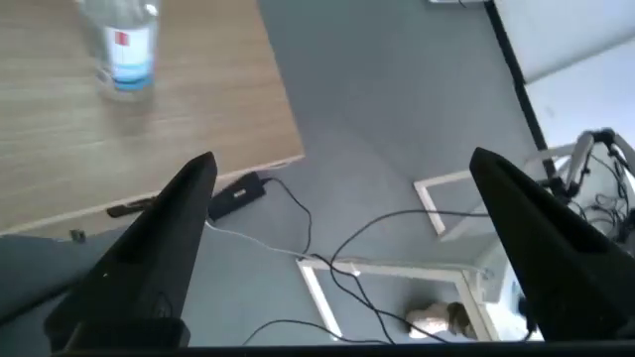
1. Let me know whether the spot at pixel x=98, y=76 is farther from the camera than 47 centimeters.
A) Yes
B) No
B) No
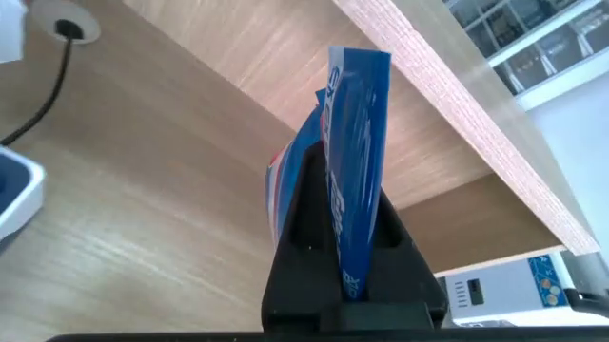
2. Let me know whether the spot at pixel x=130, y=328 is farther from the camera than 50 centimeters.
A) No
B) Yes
A) No
